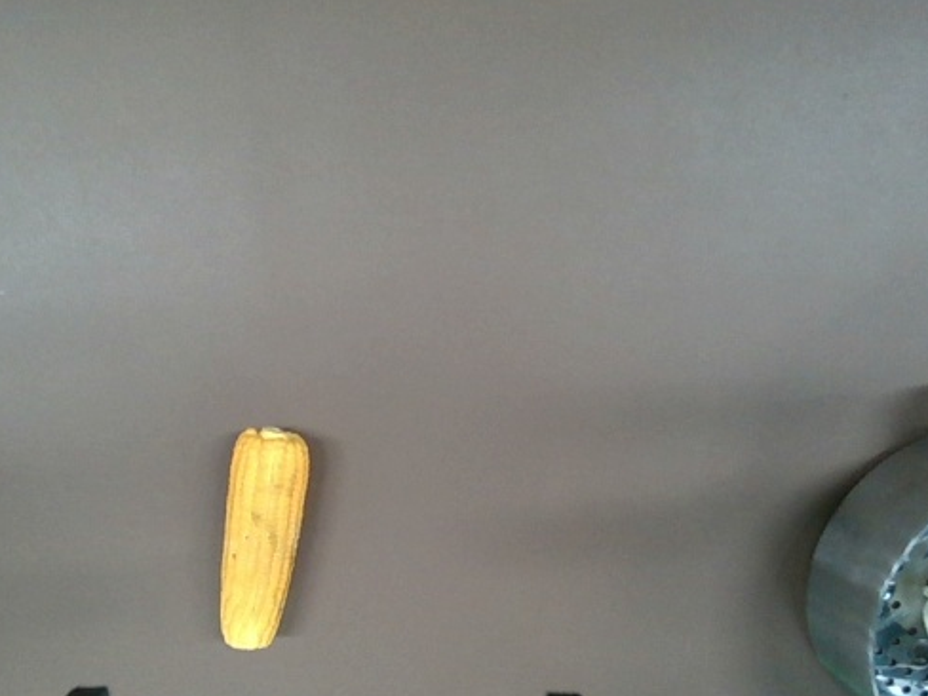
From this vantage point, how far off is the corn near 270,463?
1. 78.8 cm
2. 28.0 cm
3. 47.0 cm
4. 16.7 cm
3
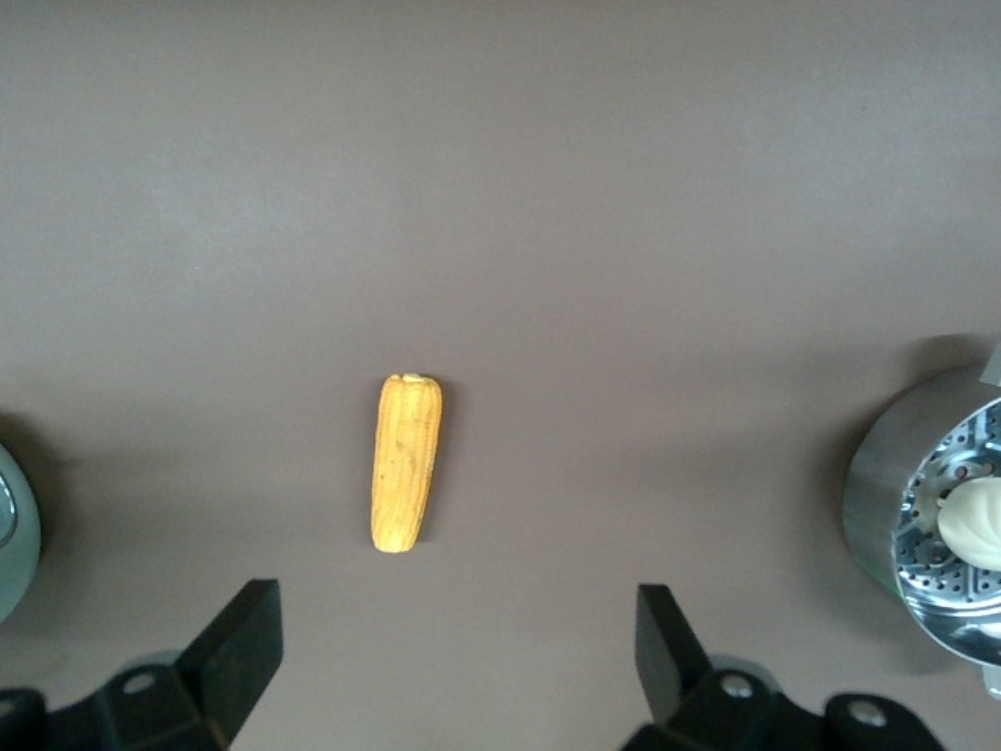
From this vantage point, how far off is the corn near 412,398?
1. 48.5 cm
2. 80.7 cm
1
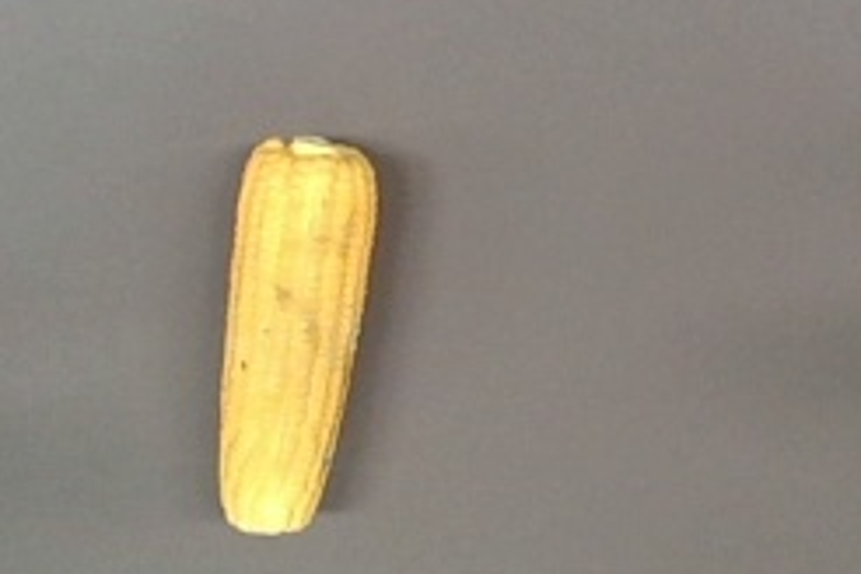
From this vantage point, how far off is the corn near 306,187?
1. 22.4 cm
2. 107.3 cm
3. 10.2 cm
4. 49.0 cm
4
